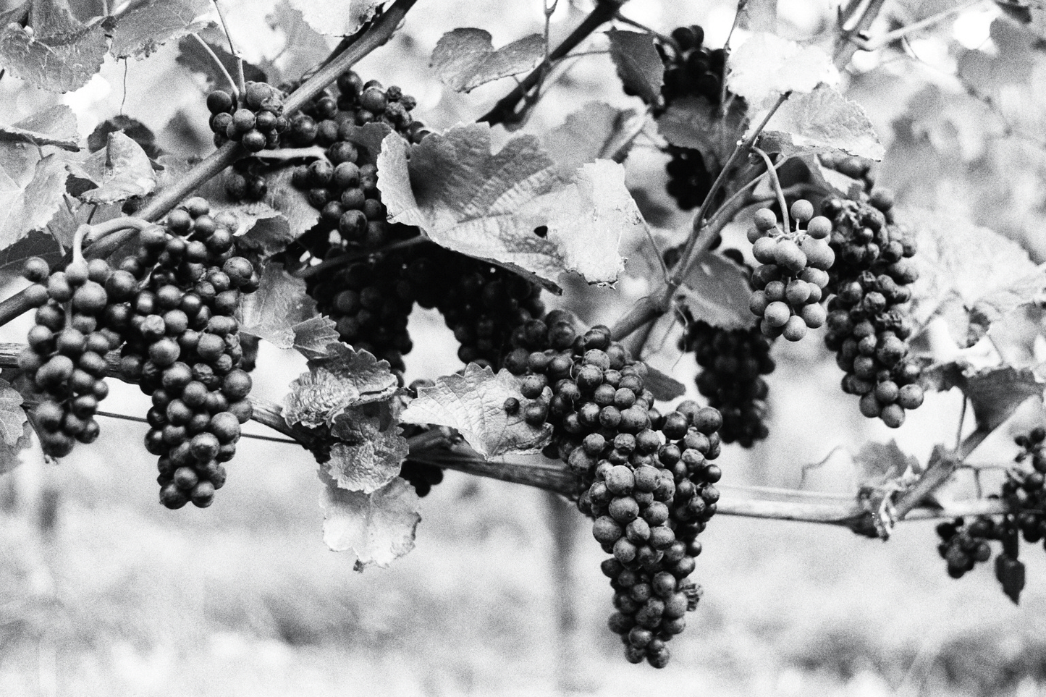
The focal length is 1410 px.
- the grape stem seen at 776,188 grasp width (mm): 3
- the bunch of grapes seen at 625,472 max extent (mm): 165
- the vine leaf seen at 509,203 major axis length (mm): 135
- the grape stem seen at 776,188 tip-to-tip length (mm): 42
